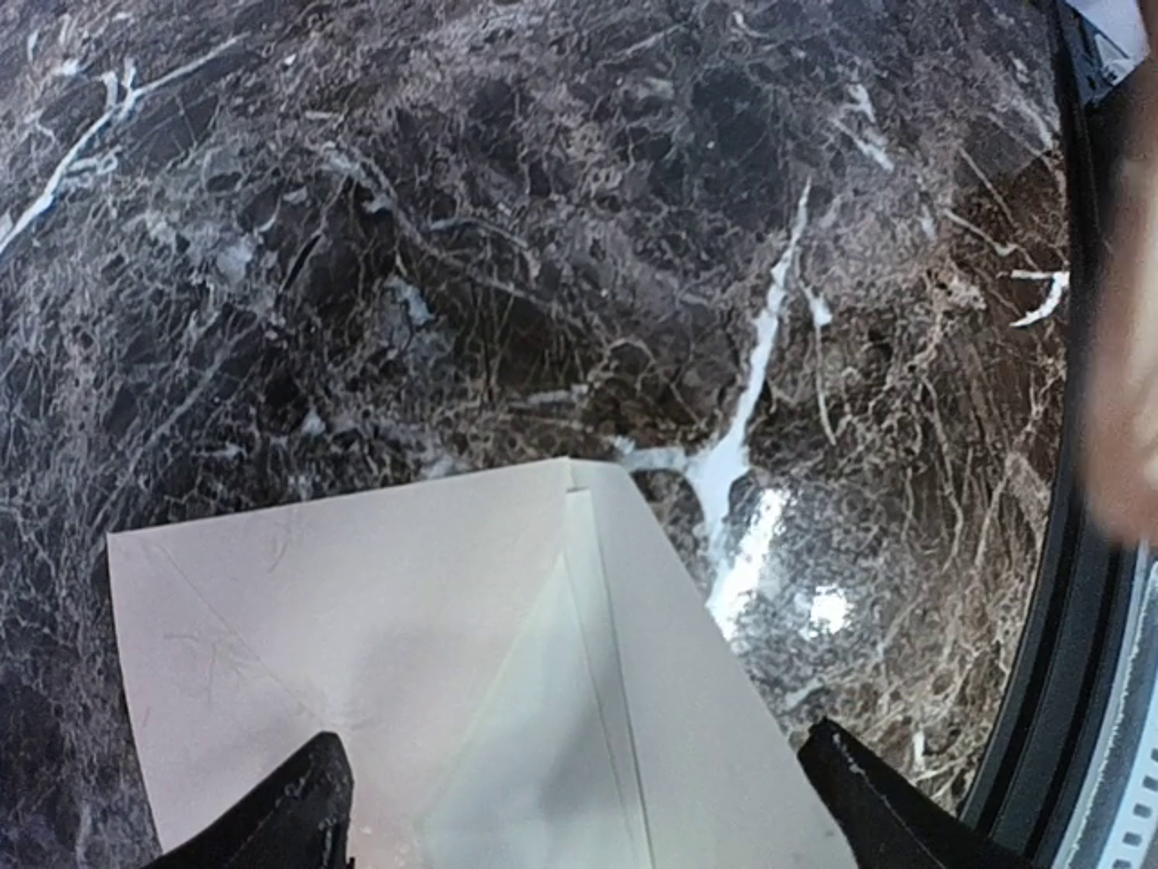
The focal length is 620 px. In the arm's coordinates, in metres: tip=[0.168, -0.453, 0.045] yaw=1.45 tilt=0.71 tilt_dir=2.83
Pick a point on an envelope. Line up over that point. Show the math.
Envelope: pixel (500, 634)
Where the gripper would land: (553, 731)
Error right in the image ≈ -0.012 m
Error up in the image ≈ 0.021 m
Image right, in the arm's axes = (cos(yaw), sin(yaw)) = (cos(1.45), sin(1.45)) = (0.121, 0.993)
Image up, in the arm's axes = (-sin(yaw), cos(yaw)) = (-0.993, 0.121)
Move = error right × image right + error up × image up = -0.012 × (0.121, 0.993) + 0.021 × (-0.993, 0.121) = (-0.022, -0.009) m
New position = tip + move = (0.168, -0.453) + (-0.022, -0.009) = (0.146, -0.462) m
Distance to move = √((-0.022)² + (-0.009)²) = 0.024 m
Lined up to begin with (within 0.02 m)? 0.024 ≥ 0.02, so no
